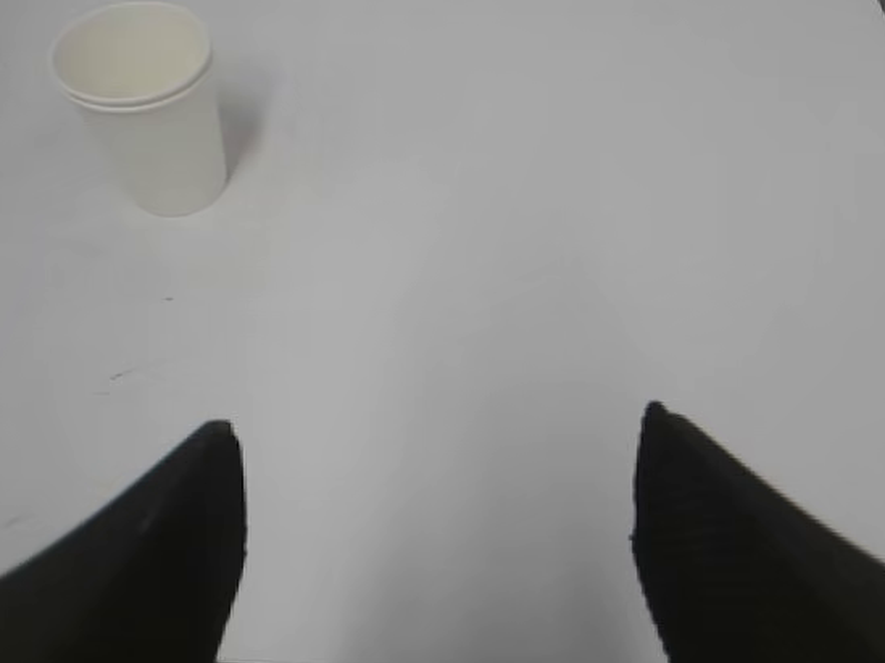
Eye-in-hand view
The white paper cup is roughly 2.4 inches across.
